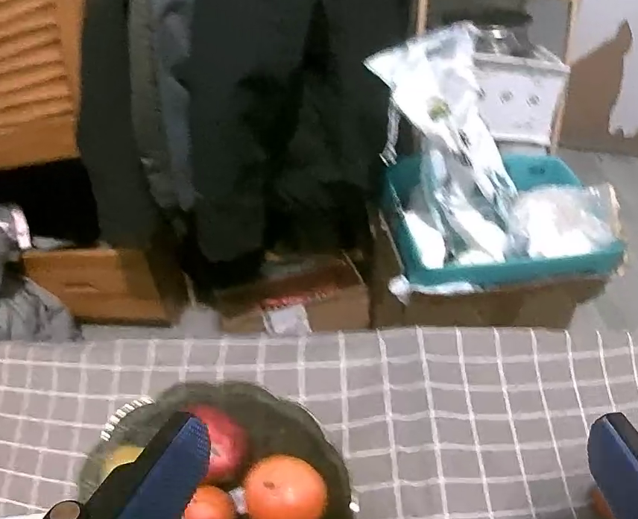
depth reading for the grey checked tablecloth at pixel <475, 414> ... 0.391 m.
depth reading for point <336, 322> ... 0.830 m.
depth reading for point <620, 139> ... 1.599 m.
